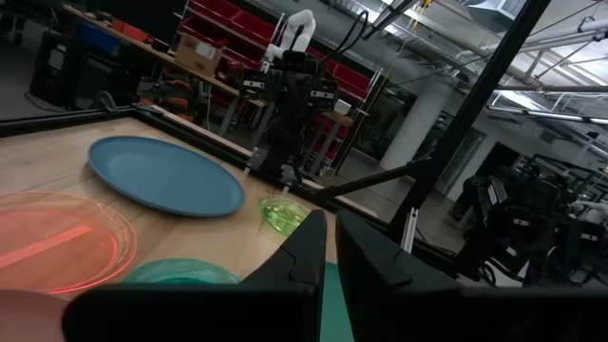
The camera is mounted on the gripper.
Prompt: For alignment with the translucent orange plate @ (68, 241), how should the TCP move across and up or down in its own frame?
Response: Left by 265mm, down by 124mm.

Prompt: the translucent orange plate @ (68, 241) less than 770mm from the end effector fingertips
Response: Yes.

